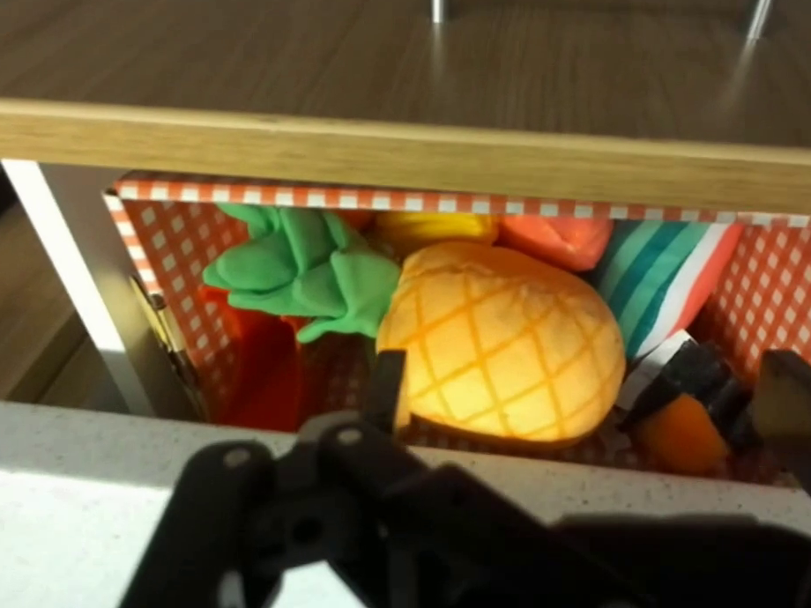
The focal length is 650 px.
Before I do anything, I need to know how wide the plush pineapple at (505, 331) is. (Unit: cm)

About 9.1 cm.

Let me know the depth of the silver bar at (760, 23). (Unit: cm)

Roughly 20.3 cm from the viewpoint.

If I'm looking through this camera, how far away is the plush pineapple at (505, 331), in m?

Its depth is about 0.225 m.

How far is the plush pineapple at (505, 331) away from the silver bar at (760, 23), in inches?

Somewhere around 5.0 in.

